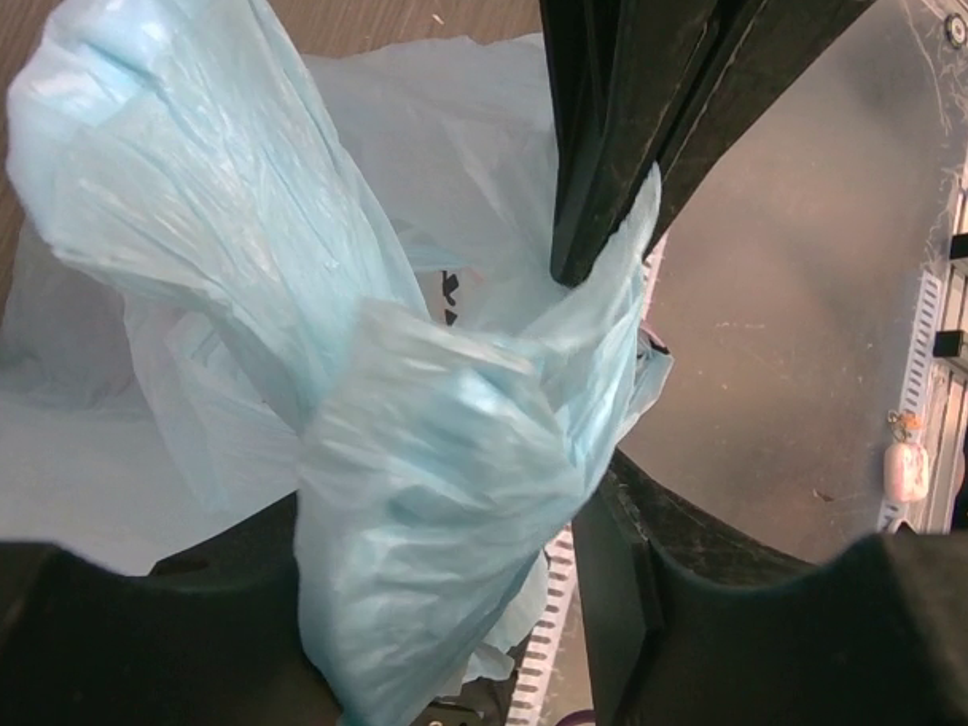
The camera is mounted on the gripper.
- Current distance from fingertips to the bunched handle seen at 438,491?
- 2.8 in
